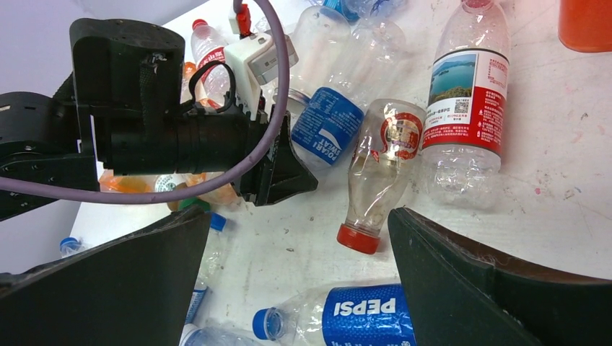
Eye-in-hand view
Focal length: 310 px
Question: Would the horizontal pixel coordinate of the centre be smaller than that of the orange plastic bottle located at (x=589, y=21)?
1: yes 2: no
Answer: 1

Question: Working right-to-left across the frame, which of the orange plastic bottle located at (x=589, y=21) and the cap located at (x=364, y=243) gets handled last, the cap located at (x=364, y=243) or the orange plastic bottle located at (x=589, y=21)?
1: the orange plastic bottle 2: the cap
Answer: 2

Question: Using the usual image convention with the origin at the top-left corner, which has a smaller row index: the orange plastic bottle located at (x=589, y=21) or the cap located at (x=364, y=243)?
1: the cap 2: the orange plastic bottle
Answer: 2

